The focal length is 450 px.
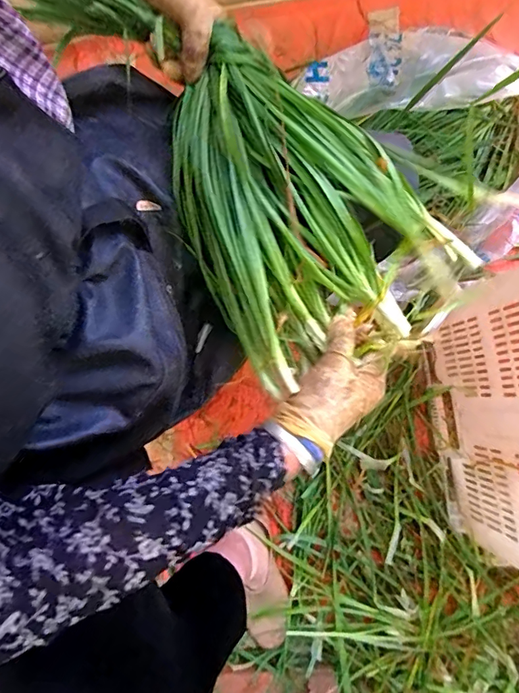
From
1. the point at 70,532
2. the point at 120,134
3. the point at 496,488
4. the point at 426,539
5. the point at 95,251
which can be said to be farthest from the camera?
the point at 426,539

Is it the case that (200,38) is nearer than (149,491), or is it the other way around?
(149,491)

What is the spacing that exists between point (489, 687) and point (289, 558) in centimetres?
34.7

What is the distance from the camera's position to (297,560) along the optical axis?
74.1 cm

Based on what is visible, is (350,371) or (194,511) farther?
(350,371)

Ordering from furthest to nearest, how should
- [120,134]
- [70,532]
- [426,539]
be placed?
[426,539]
[120,134]
[70,532]

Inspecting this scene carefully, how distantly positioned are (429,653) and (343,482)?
0.263 meters

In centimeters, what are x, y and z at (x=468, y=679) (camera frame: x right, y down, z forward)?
(30.8, 47.7, 70.9)

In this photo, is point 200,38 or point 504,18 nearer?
point 200,38

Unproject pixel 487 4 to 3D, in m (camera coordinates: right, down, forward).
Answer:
(0.440, -0.659, 0.766)

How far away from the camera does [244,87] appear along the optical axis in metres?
0.390

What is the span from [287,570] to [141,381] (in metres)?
0.500

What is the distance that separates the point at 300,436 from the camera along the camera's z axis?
36.1 centimetres

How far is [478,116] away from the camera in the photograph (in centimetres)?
71.6

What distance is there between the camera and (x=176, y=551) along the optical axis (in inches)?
13.27

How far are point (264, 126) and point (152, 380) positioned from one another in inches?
9.68

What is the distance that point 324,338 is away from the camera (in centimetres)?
41.1

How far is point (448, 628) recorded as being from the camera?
2.384 ft

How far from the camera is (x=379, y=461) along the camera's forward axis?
76.6 cm

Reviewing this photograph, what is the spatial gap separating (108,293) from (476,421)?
0.554 metres

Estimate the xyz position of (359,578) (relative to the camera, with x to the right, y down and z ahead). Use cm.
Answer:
(16.1, 35.6, 75.4)

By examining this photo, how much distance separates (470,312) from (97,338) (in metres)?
0.521

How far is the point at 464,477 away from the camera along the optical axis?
72.0cm
